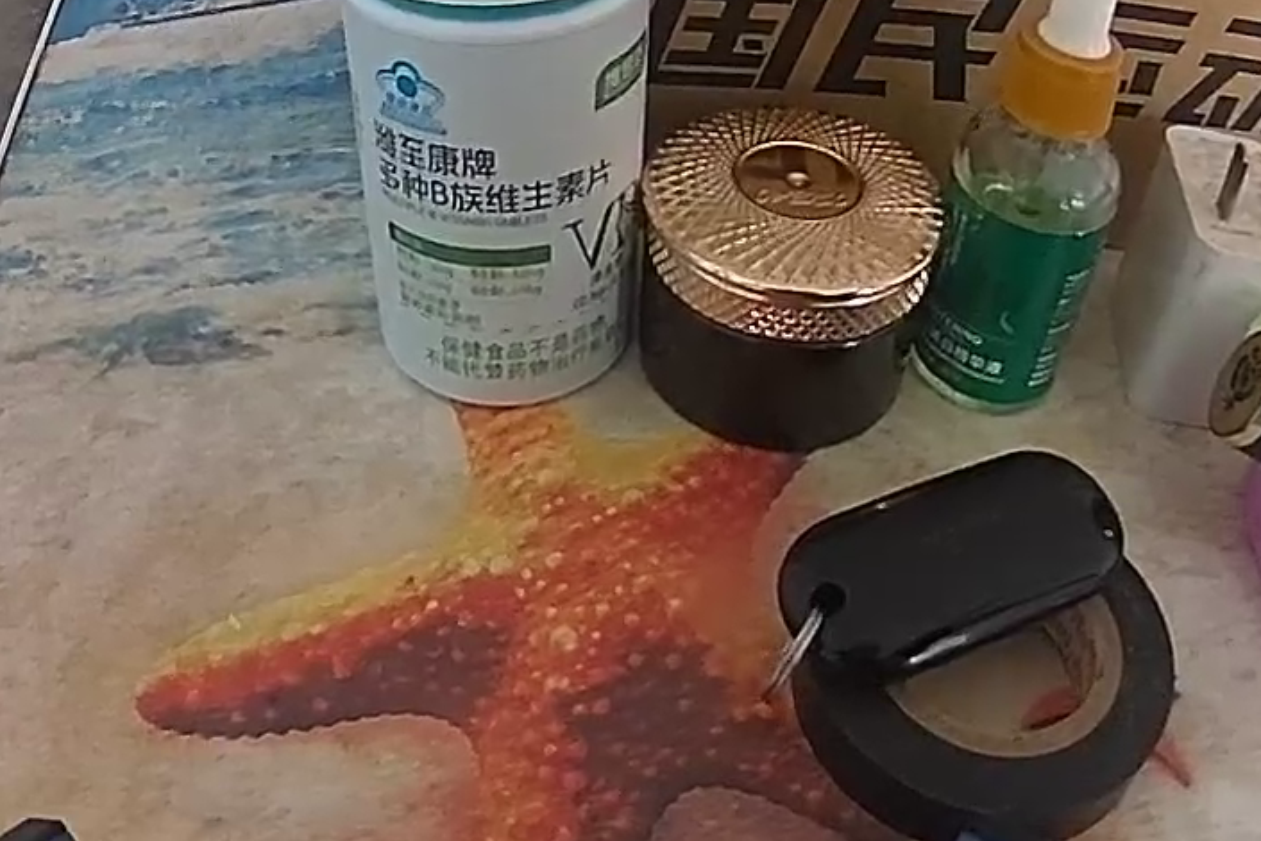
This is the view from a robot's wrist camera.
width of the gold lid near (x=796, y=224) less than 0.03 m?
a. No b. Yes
a. No

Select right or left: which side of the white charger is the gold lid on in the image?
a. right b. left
b. left

